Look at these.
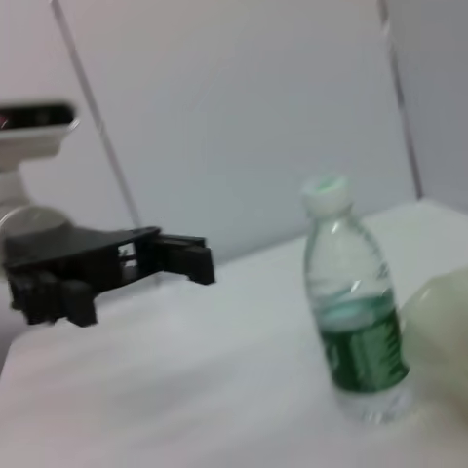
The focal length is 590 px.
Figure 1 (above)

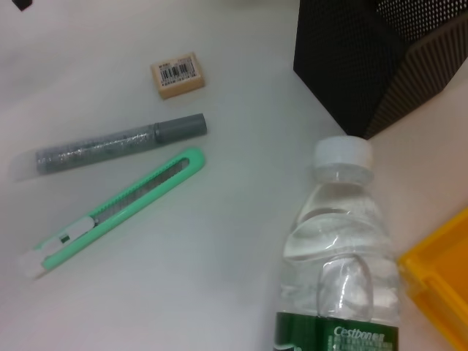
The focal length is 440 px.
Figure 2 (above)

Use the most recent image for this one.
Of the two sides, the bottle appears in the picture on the right.
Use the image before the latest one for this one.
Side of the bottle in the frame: right.
